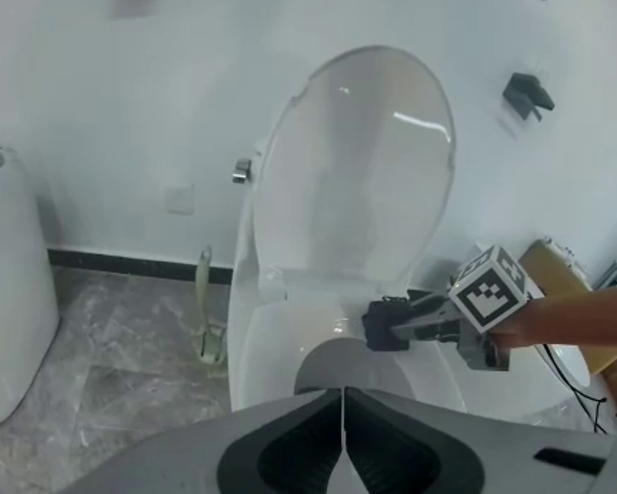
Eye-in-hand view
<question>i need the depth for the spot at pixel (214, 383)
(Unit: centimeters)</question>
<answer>Looks like 54 cm.</answer>
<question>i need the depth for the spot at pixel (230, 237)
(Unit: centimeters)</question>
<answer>Looks like 74 cm.</answer>
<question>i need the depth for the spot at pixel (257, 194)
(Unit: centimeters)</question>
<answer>Looks like 32 cm.</answer>
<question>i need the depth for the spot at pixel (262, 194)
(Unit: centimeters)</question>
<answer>Looks like 33 cm.</answer>
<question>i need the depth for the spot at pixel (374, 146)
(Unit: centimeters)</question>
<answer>Looks like 33 cm.</answer>
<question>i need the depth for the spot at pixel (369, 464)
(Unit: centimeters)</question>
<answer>Looks like 6 cm.</answer>
